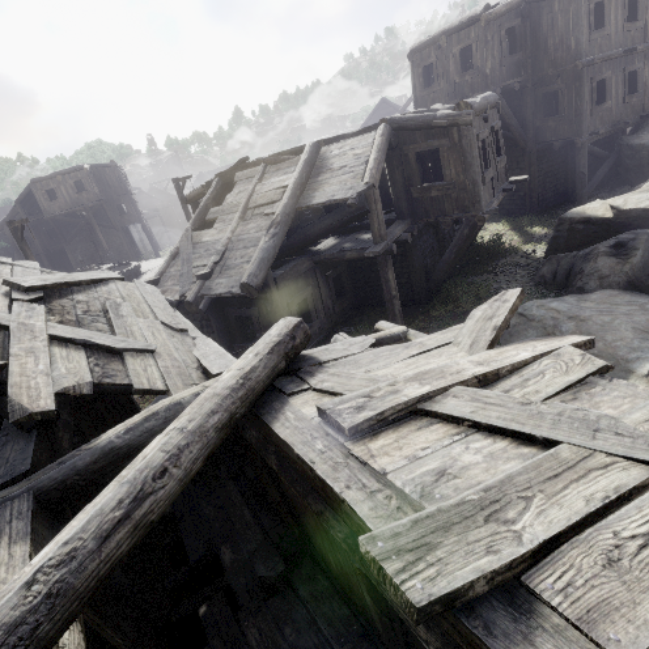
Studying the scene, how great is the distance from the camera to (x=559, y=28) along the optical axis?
1842 cm

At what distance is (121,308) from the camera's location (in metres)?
6.45

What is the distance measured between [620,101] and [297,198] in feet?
55.0

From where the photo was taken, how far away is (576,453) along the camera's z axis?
9.15 feet

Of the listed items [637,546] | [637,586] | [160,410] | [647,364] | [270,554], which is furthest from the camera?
[647,364]

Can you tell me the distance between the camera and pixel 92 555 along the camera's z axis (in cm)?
244

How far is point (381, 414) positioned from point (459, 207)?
36.9 feet

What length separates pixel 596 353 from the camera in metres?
8.65

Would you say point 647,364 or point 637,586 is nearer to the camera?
point 637,586

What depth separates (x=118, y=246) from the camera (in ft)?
131

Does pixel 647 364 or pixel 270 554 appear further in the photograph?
pixel 647 364

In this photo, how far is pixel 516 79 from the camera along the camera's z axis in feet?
63.8

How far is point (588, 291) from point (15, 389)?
12617 mm

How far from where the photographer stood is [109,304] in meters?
6.42

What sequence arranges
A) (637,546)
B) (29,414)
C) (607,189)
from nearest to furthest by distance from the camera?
(637,546) < (29,414) < (607,189)

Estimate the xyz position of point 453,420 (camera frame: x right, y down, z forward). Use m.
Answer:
(1.03, 0.79, 3.38)

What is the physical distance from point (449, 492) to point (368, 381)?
164 cm

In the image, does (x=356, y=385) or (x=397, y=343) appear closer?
(x=356, y=385)

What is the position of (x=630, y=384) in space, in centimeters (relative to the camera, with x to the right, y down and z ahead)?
(272, 55, 383)

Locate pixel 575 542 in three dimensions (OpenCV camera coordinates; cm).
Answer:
(128, 113, 213)

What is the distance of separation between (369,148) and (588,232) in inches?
285

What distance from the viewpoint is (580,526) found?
7.36 feet

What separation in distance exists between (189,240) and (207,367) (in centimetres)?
1031
